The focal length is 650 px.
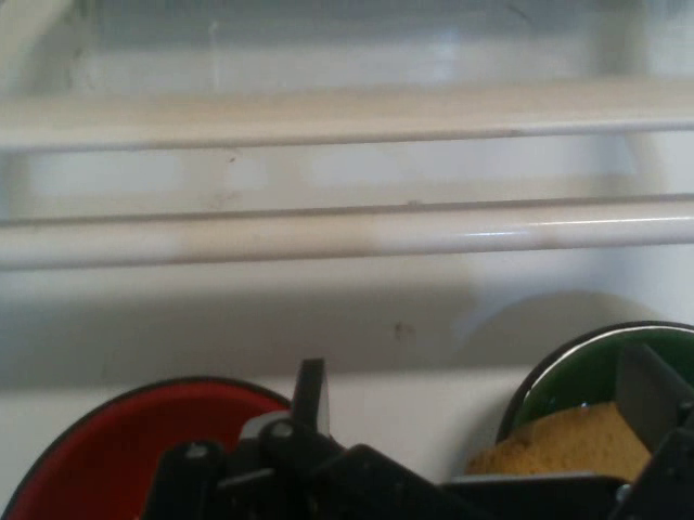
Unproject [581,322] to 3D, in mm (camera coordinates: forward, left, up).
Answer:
(358, -127, -34)

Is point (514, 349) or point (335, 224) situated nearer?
point (335, 224)

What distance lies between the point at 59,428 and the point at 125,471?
0.055 meters

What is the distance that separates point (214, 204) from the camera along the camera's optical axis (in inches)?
15.15

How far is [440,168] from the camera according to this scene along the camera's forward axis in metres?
0.396

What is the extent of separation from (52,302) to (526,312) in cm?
25.7

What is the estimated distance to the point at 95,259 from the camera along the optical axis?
25.2 centimetres

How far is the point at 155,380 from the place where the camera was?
343mm

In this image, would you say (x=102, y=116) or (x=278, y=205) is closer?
(x=102, y=116)

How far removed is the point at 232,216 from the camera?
0.258 meters

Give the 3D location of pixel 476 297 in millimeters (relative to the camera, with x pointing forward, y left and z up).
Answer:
(362, -71, -21)

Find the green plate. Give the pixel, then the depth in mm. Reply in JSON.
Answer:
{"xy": [586, 374], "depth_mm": 306}

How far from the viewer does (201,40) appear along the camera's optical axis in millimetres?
429

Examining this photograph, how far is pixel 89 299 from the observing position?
0.359m

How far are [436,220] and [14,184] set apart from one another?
26.5 centimetres

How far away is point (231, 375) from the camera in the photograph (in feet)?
1.130

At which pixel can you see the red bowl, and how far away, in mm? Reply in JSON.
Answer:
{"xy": [120, 456], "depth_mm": 297}

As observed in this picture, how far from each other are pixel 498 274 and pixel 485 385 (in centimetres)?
6.3
